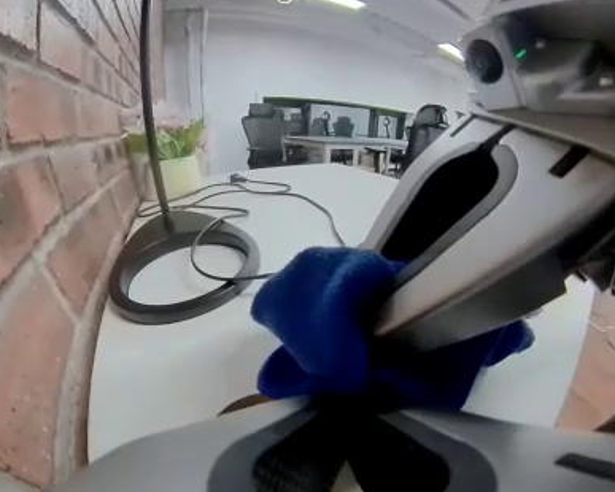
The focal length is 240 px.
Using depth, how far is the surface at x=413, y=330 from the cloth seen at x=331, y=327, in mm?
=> 33 millimeters
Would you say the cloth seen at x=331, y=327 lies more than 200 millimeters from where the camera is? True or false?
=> false
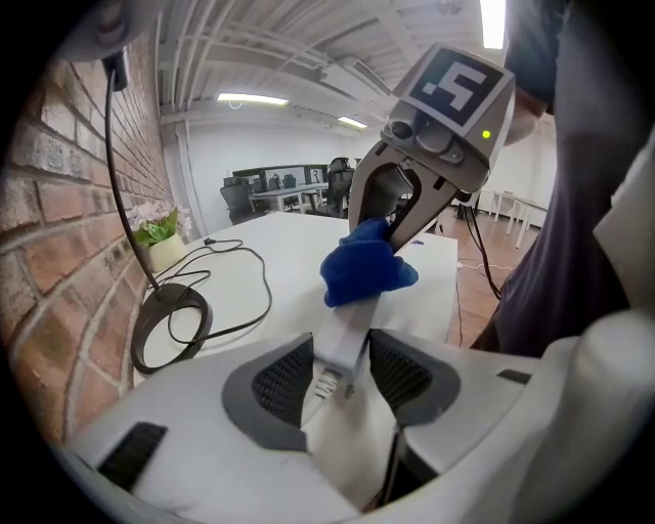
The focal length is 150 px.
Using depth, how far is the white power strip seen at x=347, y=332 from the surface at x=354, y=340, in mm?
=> 7 millimeters
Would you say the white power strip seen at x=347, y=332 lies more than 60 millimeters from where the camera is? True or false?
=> true
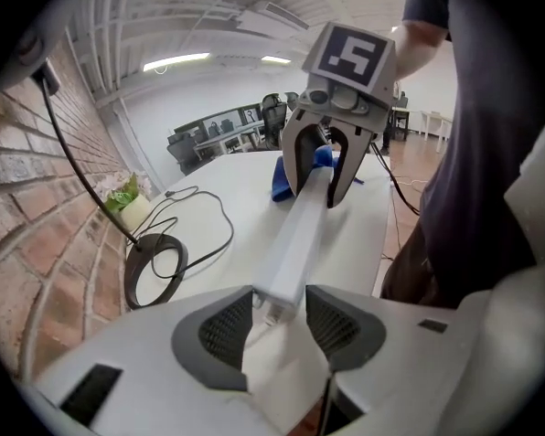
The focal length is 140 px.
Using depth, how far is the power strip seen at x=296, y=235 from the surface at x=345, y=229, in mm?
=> 86 millimeters
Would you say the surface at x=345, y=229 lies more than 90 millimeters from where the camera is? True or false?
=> true
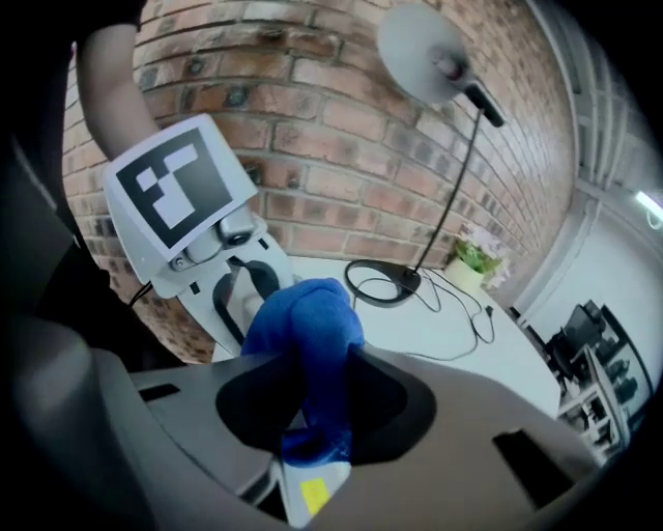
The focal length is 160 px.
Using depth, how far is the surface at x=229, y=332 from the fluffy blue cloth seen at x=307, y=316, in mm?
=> 84 millimeters
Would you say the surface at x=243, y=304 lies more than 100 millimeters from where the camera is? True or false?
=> true
